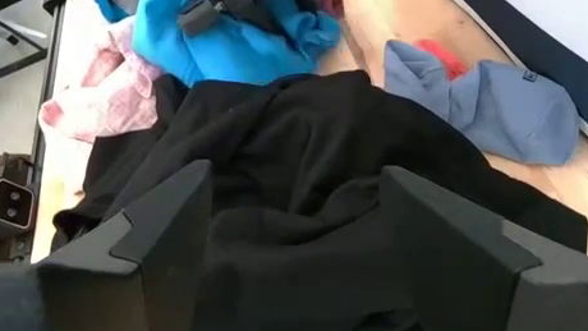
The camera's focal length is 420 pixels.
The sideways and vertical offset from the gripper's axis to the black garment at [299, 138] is 0.5 in right and 2.1 in down.
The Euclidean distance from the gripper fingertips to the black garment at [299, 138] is 6.0 in.
